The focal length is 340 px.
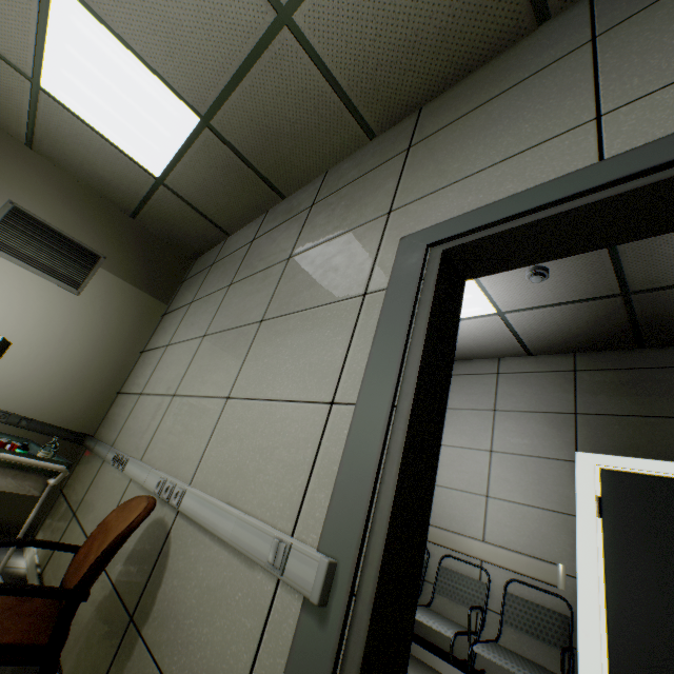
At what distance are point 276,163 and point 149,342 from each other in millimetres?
2430

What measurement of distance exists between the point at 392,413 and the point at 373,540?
13.4 inches

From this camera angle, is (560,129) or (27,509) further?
(27,509)

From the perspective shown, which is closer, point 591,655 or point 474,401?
point 591,655

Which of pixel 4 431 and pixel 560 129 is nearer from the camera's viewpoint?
pixel 560 129

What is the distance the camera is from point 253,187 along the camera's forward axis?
293 centimetres

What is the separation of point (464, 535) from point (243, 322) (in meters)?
3.26

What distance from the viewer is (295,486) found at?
3.79 feet

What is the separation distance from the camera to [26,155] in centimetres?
331

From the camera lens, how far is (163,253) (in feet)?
13.5

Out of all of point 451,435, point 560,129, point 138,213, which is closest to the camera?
point 560,129

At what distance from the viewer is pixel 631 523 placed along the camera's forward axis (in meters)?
2.80

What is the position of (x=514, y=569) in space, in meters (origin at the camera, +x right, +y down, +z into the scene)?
(1.67, 2.18, 3.16)

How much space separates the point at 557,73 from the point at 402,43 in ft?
2.76

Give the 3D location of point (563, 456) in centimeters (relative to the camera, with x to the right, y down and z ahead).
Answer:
(227, 120, 338)

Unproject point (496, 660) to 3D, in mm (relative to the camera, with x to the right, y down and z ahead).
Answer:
(1175, 2385, 2482)

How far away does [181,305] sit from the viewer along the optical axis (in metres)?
3.58

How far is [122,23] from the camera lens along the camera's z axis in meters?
2.05

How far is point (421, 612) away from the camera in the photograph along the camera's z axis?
3.05 meters

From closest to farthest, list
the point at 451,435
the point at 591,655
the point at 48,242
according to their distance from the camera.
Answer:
the point at 591,655
the point at 48,242
the point at 451,435

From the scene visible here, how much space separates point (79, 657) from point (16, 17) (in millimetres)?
3719

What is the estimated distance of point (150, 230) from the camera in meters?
4.00

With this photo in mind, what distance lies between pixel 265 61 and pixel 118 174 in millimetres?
2122
